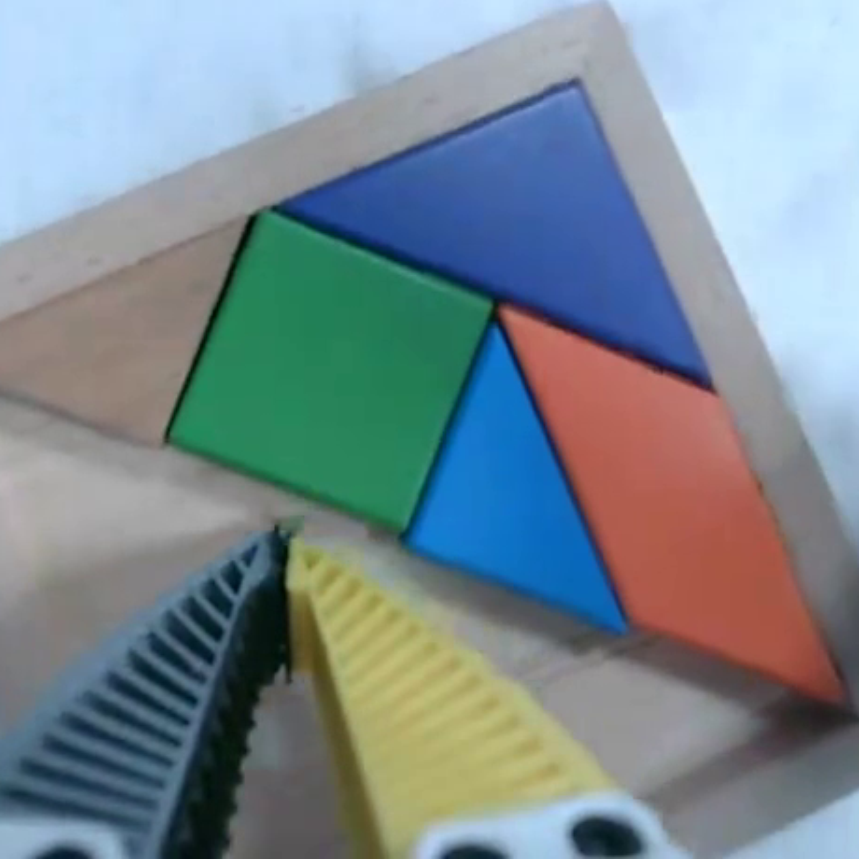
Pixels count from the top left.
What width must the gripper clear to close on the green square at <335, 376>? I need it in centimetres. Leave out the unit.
3.6
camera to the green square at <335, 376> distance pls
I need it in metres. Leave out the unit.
0.119
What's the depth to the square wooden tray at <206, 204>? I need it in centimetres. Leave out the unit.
12.1
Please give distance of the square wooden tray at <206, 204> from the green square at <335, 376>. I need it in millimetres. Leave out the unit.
31
